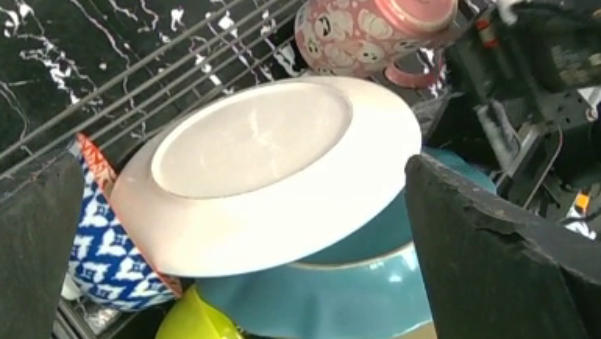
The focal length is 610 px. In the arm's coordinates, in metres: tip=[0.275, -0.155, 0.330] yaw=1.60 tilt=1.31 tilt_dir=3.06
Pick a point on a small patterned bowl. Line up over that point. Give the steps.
Small patterned bowl: pixel (111, 271)
Going straight down, the gripper lands at: (91, 269)
Gap right in the image: about 0.010 m
Gap up in the image: about 0.000 m
Image right, in the arm's axes = (cos(yaw), sin(yaw)) = (cos(1.60), sin(1.60)) = (-0.029, 1.000)
Image up, in the arm's axes = (-sin(yaw), cos(yaw)) = (-1.000, -0.029)
Move = gap right * image right + gap up * image up = 0.010 * (-0.029, 1.000) + 0.000 * (-1.000, -0.029) = (0.000, 0.010) m
Goal = tip + move = (0.275, -0.155) + (0.000, 0.010) = (0.275, -0.145) m
Distance to move = sqrt(0.000^2 + 0.010^2) = 0.010 m
Lined up before the move (within 0.02 m)? 0.010 < 0.02, so yes
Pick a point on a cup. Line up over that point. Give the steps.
Cup: pixel (387, 5)
Going straight down, the gripper lands at: (91, 269)
Gap right in the image: about 0.190 m
Gap up in the image: about 0.201 m
Image right, in the arm's axes = (cos(yaw), sin(yaw)) = (cos(1.60), sin(1.60)) = (-0.029, 1.000)
Image up, in the arm's axes = (-sin(yaw), cos(yaw)) = (-1.000, -0.029)
Move = gap right * image right + gap up * image up = 0.190 * (-0.029, 1.000) + 0.201 * (-1.000, -0.029) = (-0.207, 0.184) m
Goal = tip + move = (0.275, -0.155) + (-0.207, 0.184) = (0.068, 0.029) m
Distance to move = sqrt((-0.207)^2 + 0.184^2) = 0.277 m
Lined up before the move (within 0.02 m)? 0.277 >= 0.02, so no
